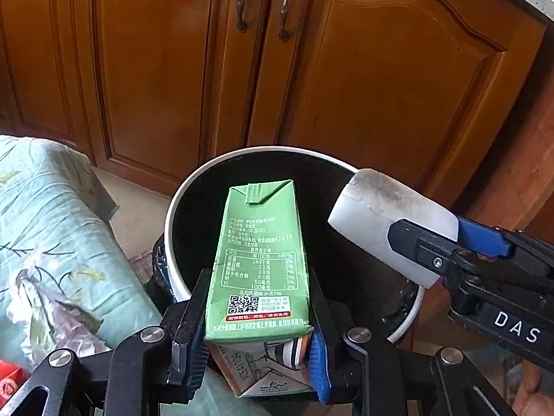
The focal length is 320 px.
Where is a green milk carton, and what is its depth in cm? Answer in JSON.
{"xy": [257, 265], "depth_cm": 10.8}
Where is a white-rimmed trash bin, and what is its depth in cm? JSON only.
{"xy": [181, 214], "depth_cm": 22.6}
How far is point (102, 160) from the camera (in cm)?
83.3
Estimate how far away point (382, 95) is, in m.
0.474
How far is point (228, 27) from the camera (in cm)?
47.6
